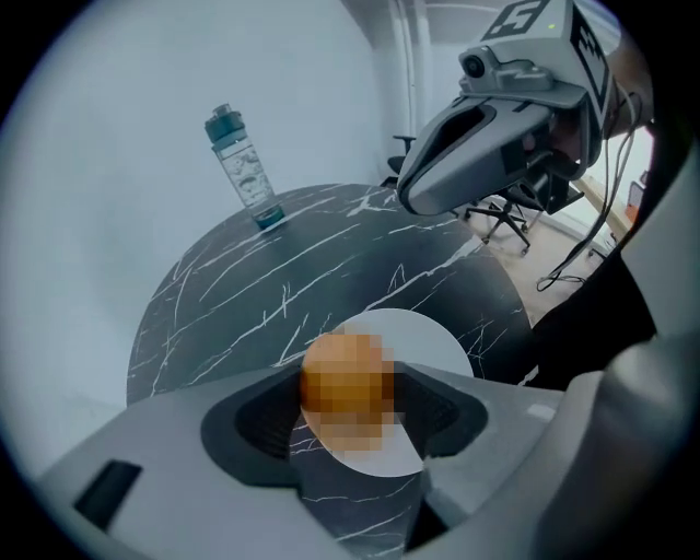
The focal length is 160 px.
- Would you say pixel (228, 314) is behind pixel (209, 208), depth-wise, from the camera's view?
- No.
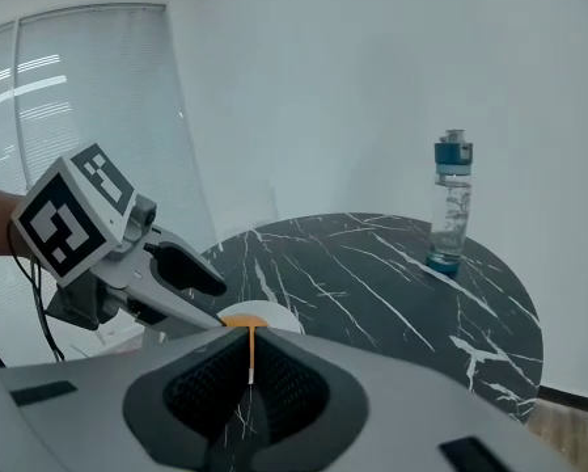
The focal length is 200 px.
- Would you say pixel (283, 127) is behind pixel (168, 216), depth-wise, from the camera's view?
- No.
